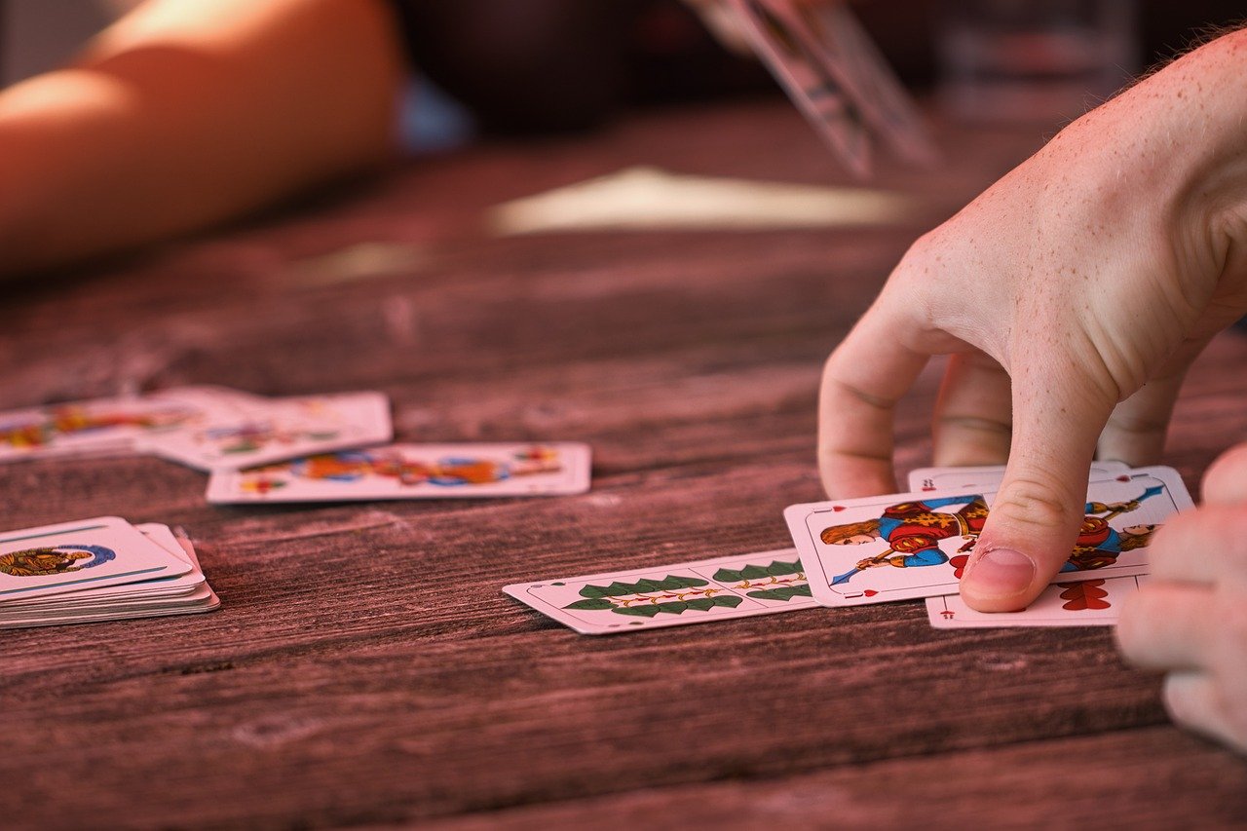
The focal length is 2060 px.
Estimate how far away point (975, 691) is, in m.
0.416
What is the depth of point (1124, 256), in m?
0.427
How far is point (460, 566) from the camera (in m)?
0.502
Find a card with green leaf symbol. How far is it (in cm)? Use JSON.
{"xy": [672, 593], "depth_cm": 46.9}
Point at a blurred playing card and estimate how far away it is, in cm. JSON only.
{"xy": [414, 472], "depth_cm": 57.2}
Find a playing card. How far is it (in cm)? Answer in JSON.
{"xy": [953, 528], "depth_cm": 47.5}
